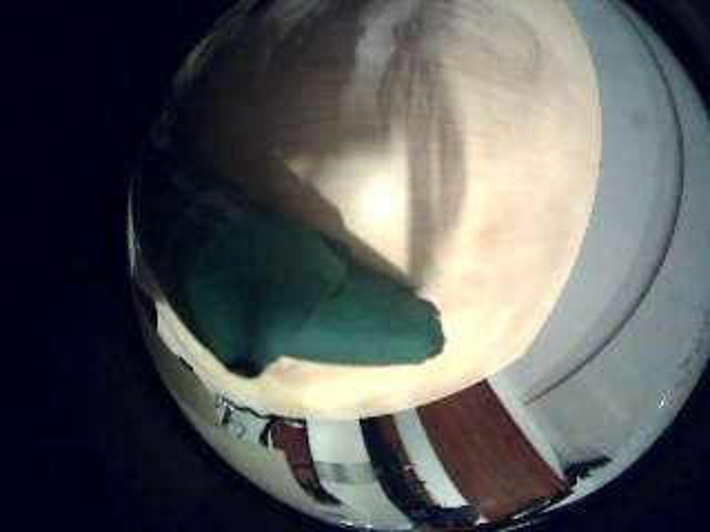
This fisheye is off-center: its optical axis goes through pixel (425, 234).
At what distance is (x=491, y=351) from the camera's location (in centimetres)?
14.4

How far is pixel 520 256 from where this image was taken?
0.090 metres

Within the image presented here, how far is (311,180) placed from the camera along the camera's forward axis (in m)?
0.039

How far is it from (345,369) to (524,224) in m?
0.137

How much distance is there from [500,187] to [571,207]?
8.1 cm

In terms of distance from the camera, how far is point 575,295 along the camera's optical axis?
475 millimetres

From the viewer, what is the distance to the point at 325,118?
34 millimetres

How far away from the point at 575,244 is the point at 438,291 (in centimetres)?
14.7

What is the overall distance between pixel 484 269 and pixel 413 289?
0.125 ft

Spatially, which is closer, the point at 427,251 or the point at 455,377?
the point at 427,251

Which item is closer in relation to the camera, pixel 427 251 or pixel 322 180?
pixel 322 180

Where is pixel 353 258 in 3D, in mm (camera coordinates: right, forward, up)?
(-25, 53, -8)

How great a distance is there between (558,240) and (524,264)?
3.9cm

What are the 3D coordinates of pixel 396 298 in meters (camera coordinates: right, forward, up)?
(-0.009, 0.047, -0.019)

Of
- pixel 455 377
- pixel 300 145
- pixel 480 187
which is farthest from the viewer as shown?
pixel 455 377

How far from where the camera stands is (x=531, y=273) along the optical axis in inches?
4.14

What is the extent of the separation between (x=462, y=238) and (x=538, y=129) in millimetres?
64

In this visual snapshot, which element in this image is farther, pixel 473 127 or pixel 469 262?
pixel 469 262

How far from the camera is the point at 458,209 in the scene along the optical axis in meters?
0.062

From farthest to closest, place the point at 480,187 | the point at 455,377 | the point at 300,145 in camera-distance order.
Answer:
the point at 455,377 > the point at 480,187 > the point at 300,145

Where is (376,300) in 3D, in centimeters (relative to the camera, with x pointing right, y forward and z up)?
(-1.3, 3.9, -1.7)

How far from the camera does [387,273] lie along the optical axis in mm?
61

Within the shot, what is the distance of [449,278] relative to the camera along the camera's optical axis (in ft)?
0.244
